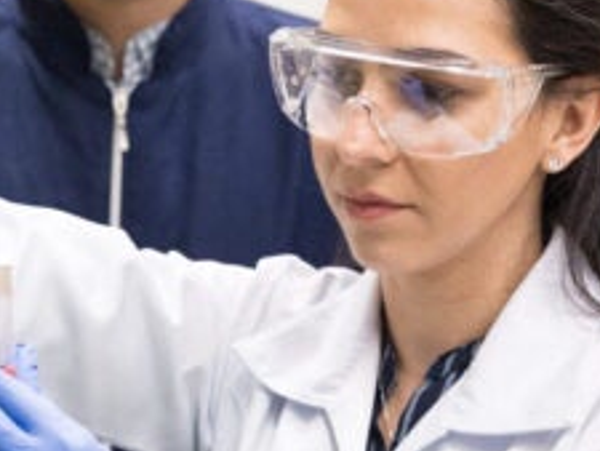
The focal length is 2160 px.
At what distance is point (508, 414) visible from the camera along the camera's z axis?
151 cm

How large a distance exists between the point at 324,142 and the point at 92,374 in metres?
0.31

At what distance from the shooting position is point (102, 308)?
65.9 inches

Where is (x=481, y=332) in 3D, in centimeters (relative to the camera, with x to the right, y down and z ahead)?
(13, 8, 161)

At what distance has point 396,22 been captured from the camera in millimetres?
1492

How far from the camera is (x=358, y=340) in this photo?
64.7 inches

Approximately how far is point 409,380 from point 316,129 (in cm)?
23

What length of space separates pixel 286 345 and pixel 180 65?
41cm

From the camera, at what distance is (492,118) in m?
1.48

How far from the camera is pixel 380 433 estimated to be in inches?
63.2

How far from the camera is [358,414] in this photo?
5.24ft

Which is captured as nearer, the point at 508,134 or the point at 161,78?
the point at 508,134

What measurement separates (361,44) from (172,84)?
1.63 feet

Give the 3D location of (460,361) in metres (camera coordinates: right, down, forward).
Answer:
(0.12, 0.10, 1.61)

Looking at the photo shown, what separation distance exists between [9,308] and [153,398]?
0.94 ft

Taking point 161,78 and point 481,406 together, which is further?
point 161,78

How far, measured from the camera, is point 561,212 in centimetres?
163

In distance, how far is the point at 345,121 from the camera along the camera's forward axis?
1488mm

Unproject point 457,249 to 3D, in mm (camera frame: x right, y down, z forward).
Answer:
(110, 17, 1534)

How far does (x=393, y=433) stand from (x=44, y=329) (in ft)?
0.93
